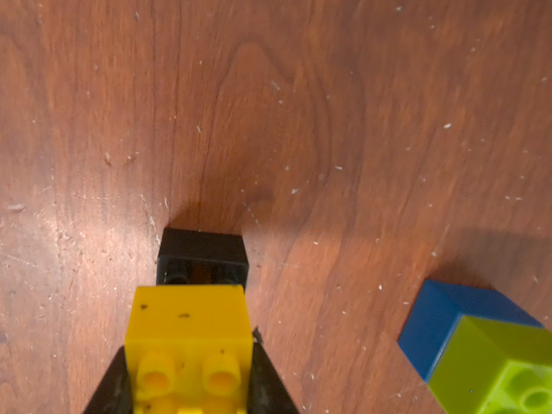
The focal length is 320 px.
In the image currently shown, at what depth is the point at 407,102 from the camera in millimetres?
120

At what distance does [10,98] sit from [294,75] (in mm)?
98

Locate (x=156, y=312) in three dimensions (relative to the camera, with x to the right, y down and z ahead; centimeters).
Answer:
(-3.3, 2.7, 8.3)

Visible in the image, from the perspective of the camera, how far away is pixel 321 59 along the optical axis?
109 millimetres

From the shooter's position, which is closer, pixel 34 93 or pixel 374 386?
pixel 34 93

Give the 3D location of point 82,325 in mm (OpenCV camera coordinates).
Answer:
(-85, 49, 127)

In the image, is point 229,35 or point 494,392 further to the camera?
point 494,392

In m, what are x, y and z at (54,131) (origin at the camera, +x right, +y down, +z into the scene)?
(-0.078, -0.025, 0.097)

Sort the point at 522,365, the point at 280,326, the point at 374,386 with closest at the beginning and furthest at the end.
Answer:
the point at 522,365 → the point at 280,326 → the point at 374,386

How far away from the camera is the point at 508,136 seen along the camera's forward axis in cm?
13.3

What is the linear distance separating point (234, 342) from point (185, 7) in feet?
0.30

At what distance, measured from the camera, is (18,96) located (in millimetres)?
90

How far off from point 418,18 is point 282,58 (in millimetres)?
44

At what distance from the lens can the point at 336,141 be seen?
12.0 cm

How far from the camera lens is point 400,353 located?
16.3 centimetres

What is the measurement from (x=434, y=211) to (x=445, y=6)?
0.217ft

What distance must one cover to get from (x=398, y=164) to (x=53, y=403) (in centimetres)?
18.5

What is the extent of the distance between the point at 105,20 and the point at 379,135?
0.328 feet

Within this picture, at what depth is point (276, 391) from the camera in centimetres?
8.1

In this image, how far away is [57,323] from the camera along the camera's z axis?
4.90 inches

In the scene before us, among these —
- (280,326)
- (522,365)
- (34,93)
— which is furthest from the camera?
(280,326)

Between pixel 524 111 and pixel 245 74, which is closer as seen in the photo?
pixel 245 74

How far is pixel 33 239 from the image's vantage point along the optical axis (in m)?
0.11
